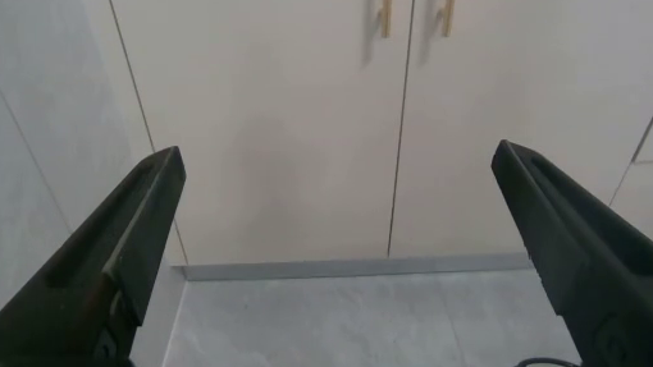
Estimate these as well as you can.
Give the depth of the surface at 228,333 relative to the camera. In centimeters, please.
83.5
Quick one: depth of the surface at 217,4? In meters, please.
0.546
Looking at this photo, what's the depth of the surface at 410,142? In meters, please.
0.695
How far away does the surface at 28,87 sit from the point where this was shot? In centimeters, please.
44.0
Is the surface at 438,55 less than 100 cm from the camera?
Yes.
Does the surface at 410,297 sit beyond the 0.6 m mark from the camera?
Yes.
